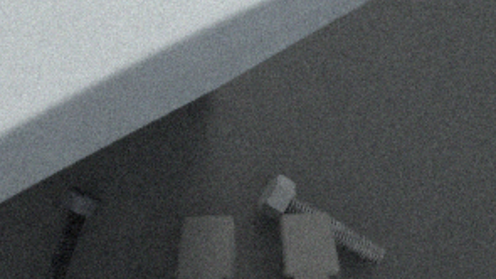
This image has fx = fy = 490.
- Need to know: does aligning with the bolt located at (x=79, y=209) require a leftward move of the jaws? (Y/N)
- Y.
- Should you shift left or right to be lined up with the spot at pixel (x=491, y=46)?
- Right, as far as I can tell.
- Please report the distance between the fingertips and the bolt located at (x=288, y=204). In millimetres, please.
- 9 mm away.
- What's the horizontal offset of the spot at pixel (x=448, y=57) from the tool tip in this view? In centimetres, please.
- Approximately 4.9 cm right.
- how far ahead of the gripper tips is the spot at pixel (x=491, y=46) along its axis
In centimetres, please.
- Roughly 3.6 cm ahead of the tips.
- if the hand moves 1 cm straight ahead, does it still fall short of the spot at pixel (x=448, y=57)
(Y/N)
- Y.
